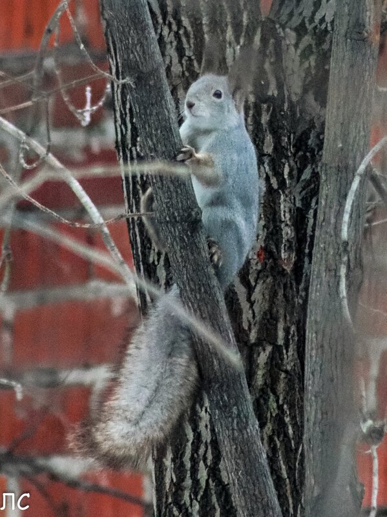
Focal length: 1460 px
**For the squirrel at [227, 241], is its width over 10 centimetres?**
No

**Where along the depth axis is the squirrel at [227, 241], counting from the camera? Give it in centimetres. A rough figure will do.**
The camera is 138 centimetres from the squirrel at [227, 241].

